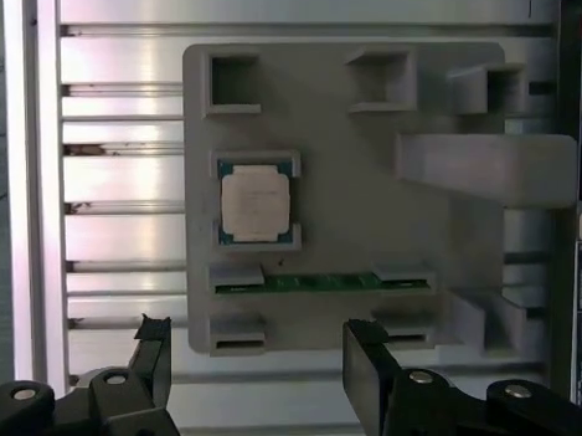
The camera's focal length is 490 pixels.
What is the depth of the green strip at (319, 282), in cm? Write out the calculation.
Physical size ≈ 13.0 cm
Edge pixels: (220, 285), (423, 280)
Size in the image = √((423 - 220)² + (285 - 280)²) = 203 px
Distance from the camera = focal length · physical size / size in the image = 490 · 13.0 / 203 = 31.4 cm
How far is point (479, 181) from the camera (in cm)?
21.7
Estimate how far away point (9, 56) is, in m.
0.323
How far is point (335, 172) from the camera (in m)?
0.327
